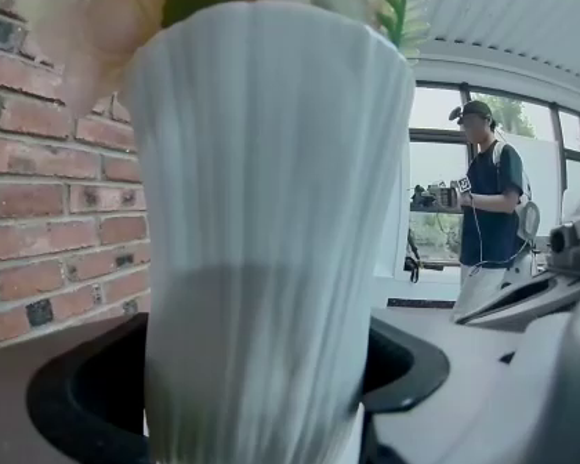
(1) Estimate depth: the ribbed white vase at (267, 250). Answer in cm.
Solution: 4.2
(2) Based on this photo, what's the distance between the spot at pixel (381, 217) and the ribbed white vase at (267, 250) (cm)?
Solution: 3.0
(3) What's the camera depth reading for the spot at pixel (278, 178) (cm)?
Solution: 4.0
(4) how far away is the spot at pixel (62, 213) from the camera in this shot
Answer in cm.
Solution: 19.6
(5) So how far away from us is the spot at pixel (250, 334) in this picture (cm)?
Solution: 4.4
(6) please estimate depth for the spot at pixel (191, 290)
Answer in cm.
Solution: 4.2
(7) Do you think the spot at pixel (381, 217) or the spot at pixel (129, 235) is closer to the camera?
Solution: spot at pixel (381, 217)
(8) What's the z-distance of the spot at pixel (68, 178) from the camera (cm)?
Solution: 19.6
